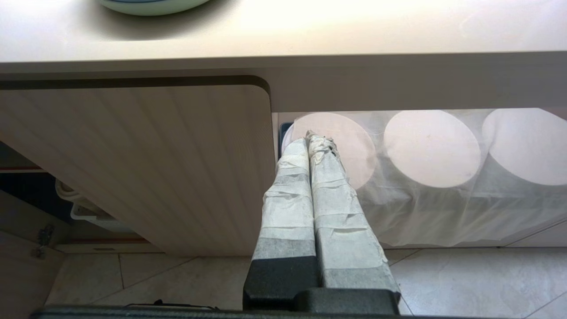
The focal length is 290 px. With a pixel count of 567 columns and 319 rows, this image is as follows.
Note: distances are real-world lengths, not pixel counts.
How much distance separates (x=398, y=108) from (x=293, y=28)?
17.4cm

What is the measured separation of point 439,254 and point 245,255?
0.719 m

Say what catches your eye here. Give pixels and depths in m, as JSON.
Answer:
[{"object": "cabinet door", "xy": [155, 169], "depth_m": 0.481}]

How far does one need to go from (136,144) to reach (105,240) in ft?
2.649

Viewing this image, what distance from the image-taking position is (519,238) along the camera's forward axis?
95.0 cm

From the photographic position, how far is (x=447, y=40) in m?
0.295

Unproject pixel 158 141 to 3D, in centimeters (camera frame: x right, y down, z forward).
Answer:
(-17.8, -2.8, 40.8)

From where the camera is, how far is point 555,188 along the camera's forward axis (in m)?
0.681

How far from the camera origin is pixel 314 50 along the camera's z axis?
0.946 feet

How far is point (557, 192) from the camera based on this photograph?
0.691 meters

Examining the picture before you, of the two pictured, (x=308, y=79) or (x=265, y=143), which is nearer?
(x=308, y=79)

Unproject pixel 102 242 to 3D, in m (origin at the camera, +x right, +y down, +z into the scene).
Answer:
(-0.639, 0.287, 1.008)

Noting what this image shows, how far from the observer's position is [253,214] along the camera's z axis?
26.20 inches

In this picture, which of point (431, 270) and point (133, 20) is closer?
point (133, 20)

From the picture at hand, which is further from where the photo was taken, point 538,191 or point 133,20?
point 538,191

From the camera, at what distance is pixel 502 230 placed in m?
0.838

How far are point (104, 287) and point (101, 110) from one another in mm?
953

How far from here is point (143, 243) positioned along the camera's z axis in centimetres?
99.7
